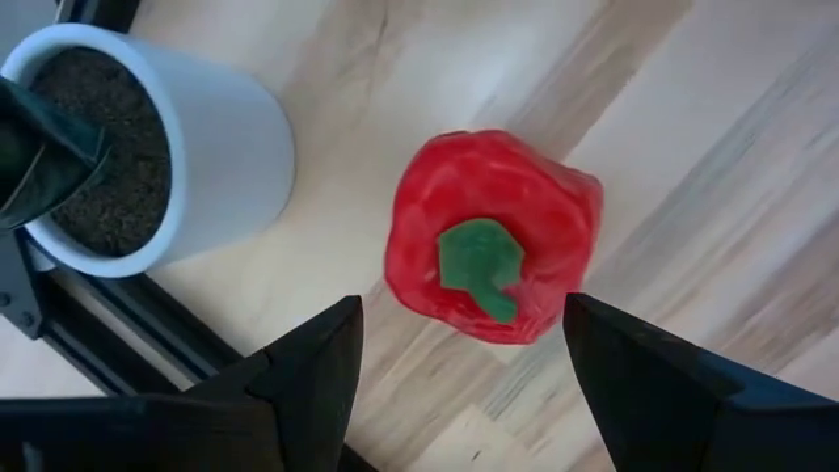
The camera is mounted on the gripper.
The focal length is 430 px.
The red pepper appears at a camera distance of 12.7cm.
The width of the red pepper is 6.2cm.
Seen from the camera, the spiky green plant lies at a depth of 13.5cm.
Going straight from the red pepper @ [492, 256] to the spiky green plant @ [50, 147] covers 14.5cm.
